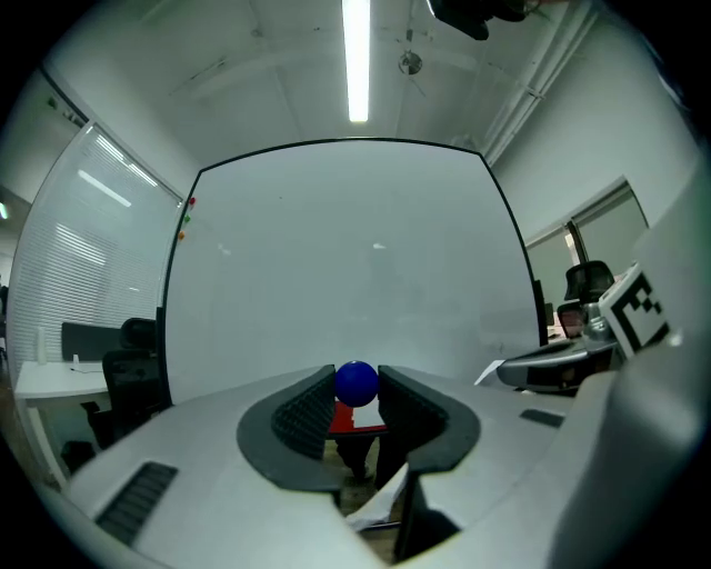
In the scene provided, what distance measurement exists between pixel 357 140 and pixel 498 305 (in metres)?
0.699

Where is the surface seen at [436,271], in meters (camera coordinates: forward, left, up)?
(0.390, -0.199, 0.032)

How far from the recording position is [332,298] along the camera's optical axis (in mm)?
372

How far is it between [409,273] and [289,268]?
0.286 m

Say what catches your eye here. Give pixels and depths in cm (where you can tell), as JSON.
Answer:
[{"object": "small blue ball magnet", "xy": [357, 382], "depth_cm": 10.1}, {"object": "paper", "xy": [489, 370]}]

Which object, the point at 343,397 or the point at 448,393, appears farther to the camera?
the point at 343,397

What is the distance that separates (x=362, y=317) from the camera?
14.34 inches

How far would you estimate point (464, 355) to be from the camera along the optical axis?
1.136ft

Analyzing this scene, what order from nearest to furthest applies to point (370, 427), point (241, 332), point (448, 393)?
1. point (448, 393)
2. point (370, 427)
3. point (241, 332)

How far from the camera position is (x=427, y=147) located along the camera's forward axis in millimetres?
500

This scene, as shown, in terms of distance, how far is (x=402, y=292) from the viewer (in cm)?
37.7

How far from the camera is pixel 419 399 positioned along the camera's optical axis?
6.7 centimetres

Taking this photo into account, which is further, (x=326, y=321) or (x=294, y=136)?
(x=294, y=136)

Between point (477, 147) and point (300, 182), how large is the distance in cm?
252.5

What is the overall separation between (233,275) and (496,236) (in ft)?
2.498

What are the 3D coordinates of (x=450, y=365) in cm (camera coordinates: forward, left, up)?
(34.1, -22.4, -19.0)

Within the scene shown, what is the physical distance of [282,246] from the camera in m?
0.397

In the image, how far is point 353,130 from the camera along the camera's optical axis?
204.1 cm
